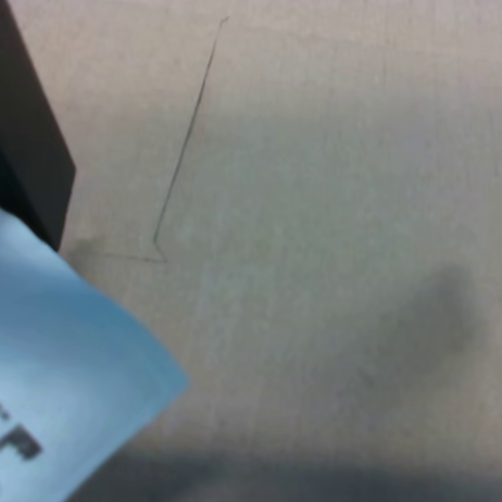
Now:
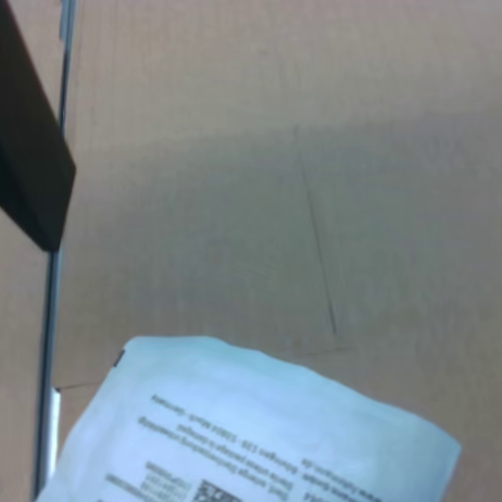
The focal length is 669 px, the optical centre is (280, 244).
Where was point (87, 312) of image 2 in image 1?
out of view
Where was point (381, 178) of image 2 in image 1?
[300, 93]
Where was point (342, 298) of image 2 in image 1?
[185, 204]
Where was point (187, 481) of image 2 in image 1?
out of view
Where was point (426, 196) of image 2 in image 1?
[345, 124]
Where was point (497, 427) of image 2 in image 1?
[309, 407]
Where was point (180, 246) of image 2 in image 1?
hidden
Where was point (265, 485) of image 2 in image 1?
out of view
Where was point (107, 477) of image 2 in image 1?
out of view
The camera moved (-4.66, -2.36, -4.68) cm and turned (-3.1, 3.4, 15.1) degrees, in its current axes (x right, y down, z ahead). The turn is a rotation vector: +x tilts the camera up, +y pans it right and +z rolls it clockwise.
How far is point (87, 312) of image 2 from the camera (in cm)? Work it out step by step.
In image 1: out of view, so can't triangulate
Estimated depth: about 18.1 cm
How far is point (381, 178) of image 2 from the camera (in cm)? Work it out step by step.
In image 1: (300, 93)
Lens distortion: small
Without the rotation = (300, 93) rotated by (3.1, -3.4, -15.1) degrees = (215, 60)
Disparity in x = 215 - 381 = -166 px
Pixels from centre = 215 - 280 = -65 px
Depth = (focal length * move right - pixels from centre * move ahead) / disparity = (669 * (-4.66) - (-65) * (-4.68)) / (-166) = (-3117.54 - 304.2) / (-166) = -3421.74 / (-166) = 20.6 cm
